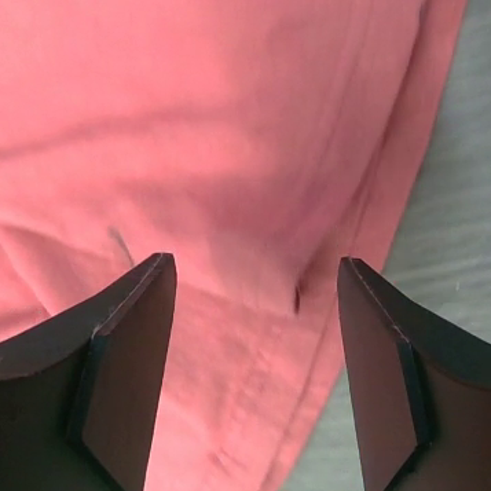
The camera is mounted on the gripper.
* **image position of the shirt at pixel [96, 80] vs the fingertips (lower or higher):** higher
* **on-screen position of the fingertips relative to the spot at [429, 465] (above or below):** above
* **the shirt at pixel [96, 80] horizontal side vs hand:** left
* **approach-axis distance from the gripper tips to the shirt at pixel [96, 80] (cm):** 8.4
